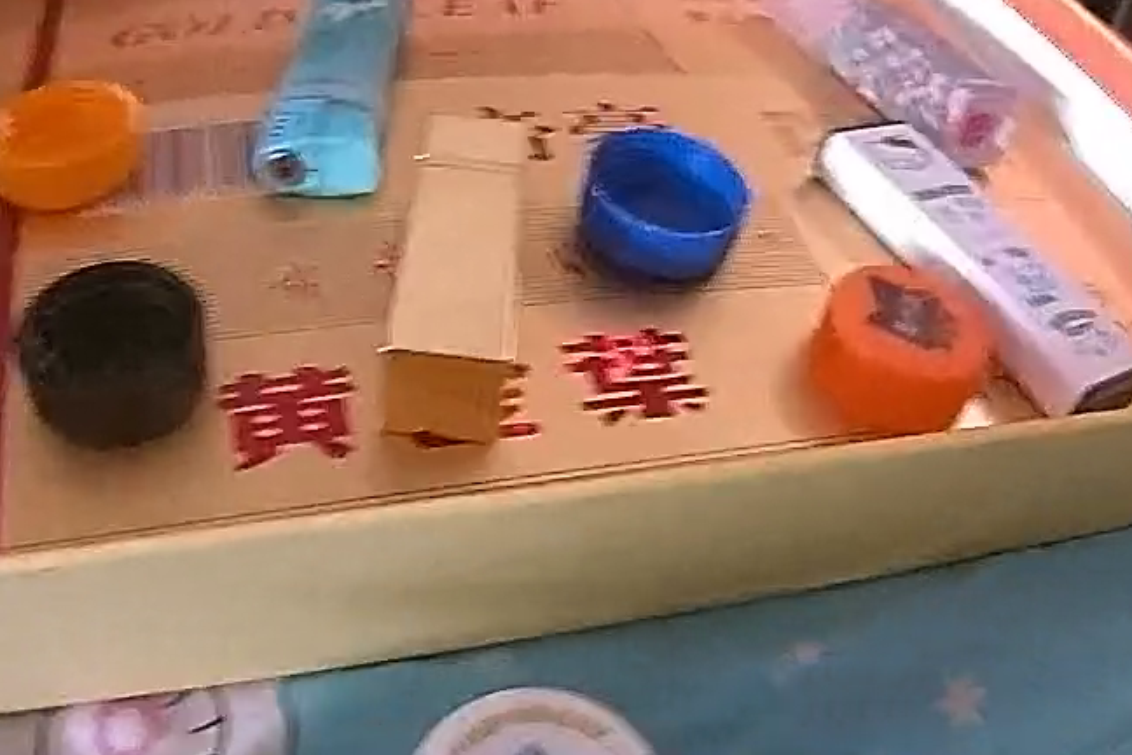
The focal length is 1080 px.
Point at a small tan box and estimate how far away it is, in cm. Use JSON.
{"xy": [455, 290], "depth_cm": 15.4}
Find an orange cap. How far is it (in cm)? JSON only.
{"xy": [69, 145], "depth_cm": 18.3}
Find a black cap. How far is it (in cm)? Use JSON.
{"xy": [109, 352], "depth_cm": 15.5}
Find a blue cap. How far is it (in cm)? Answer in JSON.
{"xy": [666, 201], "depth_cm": 19.2}
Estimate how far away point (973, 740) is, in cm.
13.5
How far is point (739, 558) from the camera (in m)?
0.134
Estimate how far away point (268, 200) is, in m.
0.191
